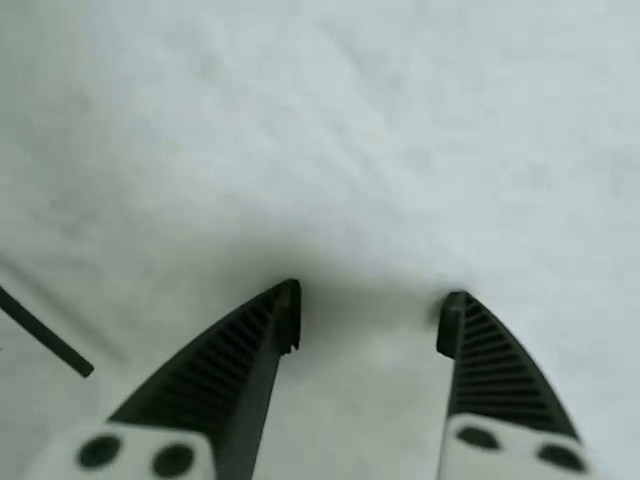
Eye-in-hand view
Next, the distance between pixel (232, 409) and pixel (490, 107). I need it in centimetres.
Around 8.3 cm, point to point.

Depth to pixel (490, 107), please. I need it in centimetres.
About 10.0 cm.

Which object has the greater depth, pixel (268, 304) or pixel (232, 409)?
The farther one is pixel (268, 304).

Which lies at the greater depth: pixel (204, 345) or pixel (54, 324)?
pixel (54, 324)

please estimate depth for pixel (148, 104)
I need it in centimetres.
10.3 cm from the camera.

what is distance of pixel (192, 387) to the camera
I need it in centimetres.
That's 8.9 cm.

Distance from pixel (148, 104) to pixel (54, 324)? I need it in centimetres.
About 7.5 cm apart.

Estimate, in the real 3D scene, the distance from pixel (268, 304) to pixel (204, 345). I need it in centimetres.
Roughly 2.1 cm in a straight line.

